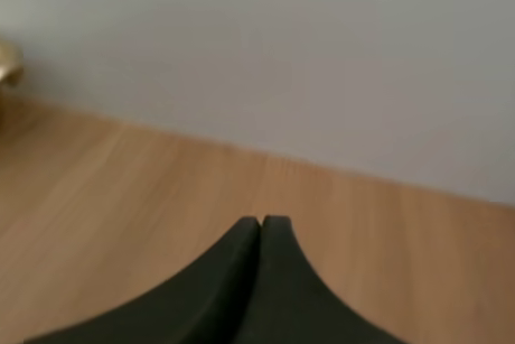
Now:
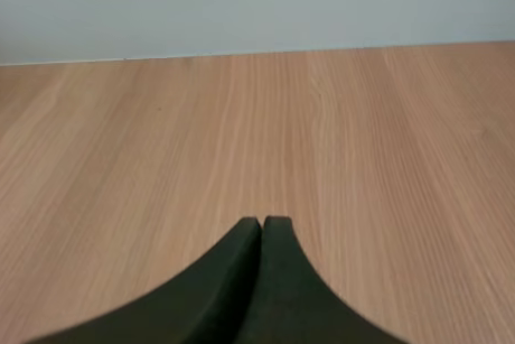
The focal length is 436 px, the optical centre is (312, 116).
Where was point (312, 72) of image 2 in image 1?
[336, 192]
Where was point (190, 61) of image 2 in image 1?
[231, 148]
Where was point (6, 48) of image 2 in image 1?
[76, 92]
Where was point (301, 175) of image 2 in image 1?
hidden
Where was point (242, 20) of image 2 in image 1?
[287, 127]
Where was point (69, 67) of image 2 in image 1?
[125, 124]
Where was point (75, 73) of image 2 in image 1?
[128, 131]
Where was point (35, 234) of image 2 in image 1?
[64, 297]
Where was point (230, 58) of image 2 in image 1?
[266, 155]
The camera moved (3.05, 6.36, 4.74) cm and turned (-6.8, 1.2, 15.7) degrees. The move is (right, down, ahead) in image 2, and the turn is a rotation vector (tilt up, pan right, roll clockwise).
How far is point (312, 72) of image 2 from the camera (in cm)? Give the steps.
In image 1: (336, 192)
Lens distortion: small
Without the rotation = (336, 192) rotated by (6.8, -1.2, -15.7) degrees = (339, 132)
Disparity in y = 132 - 72 = 60 px
Pixels from centre = 132 - 116 = 16 px
Depth = (focal length * move down - pixels from centre * move ahead) / disparity = (436 * 6.36 - 16 * 4.74) / 60 = (2772.96 - 75.84) / 60 = 2697.12 / 60 = 45.0 cm
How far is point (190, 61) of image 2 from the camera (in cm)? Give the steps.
In image 1: (231, 148)
Lens distortion: small
Without the rotation = (231, 148) rotated by (6.8, -1.2, -15.7) degrees = (227, 119)
Disparity in y = 119 - 61 = 58 px
Pixels from centre = 119 - 116 = 3 px
Depth = (focal length * move down - pixels from centre * move ahead) / disparity = (436 * 6.36 - 3 * 4.74) / 58 = (2772.96 - 14.22) / 58 = 2758.74 / 58 = 47.6 cm
